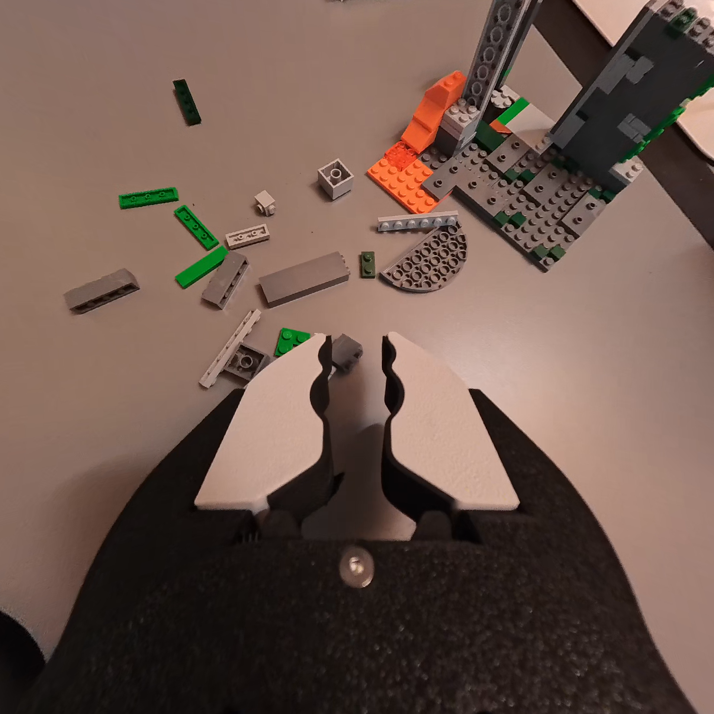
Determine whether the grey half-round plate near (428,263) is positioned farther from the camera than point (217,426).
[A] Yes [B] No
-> [A]
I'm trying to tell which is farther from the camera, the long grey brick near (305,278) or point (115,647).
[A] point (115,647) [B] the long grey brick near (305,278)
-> [B]
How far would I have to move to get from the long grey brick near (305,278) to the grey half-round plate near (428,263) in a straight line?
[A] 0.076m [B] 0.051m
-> [A]
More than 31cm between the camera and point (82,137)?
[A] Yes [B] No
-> [B]
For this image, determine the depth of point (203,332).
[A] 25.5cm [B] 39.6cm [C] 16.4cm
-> [C]
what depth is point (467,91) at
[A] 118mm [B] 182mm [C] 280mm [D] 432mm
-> [B]
